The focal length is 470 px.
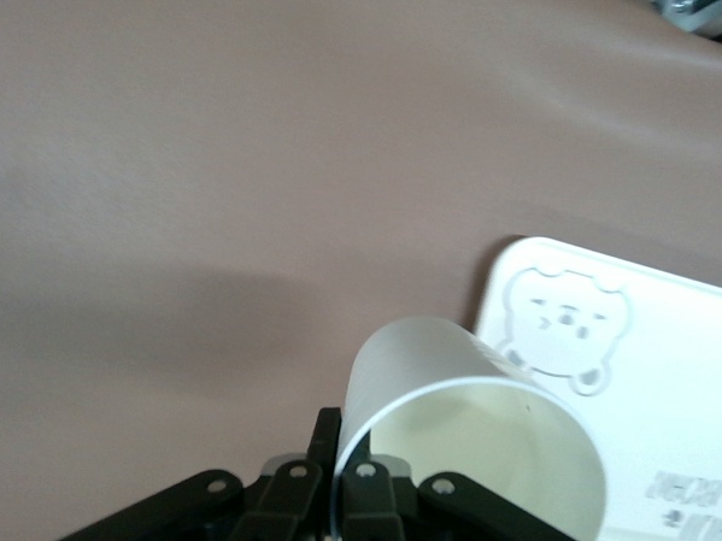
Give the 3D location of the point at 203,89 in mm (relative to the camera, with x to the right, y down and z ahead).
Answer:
(-98, -112, 292)

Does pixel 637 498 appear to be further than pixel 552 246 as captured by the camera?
Yes

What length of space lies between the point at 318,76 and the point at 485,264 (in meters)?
0.17

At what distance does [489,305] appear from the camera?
0.32m

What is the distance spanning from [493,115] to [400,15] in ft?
0.29

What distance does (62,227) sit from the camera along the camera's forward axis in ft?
0.94

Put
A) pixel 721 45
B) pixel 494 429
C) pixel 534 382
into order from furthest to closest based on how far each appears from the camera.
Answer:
pixel 721 45 → pixel 494 429 → pixel 534 382

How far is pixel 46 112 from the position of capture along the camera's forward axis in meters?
0.28

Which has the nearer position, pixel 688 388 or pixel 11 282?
pixel 11 282

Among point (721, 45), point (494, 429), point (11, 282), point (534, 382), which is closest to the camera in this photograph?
point (534, 382)

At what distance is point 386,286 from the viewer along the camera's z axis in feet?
1.04

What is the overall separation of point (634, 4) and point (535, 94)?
98mm

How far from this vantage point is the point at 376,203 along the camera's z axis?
12.26 inches

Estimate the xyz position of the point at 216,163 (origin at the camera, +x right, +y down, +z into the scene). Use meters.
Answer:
(-0.091, -0.067, 0.297)

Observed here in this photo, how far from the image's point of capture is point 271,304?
30.7cm

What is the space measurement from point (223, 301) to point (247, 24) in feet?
0.57

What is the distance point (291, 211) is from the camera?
0.999 feet

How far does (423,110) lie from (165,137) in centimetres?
16.6

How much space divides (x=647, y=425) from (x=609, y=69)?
10.50 inches

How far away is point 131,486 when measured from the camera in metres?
0.30

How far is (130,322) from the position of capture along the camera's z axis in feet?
0.97

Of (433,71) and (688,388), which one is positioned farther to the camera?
(688,388)

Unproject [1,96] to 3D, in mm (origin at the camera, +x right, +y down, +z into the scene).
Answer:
(-210, -102, 278)
